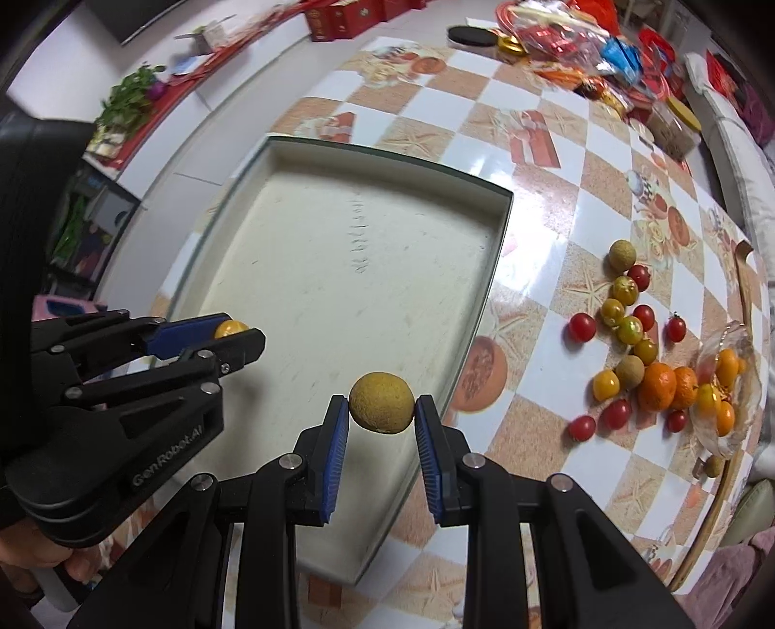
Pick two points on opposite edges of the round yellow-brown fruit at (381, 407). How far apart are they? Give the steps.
Actual size: about 2.6 cm
Endpoints: (381, 372), (381, 433)
Size in the image = 433 - 372 = 61 px
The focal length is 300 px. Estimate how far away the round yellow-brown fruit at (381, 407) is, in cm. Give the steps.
Distance from the camera = focal length * actual size / size in the image = 300 * 2.6 / 61 = 12.8 cm
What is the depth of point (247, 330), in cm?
15.2
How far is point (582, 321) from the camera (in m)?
0.175
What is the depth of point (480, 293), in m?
0.192
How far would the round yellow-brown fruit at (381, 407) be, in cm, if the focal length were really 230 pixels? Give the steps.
Distance from the camera = focal length * actual size / size in the image = 230 * 2.6 / 61 = 9.8 cm
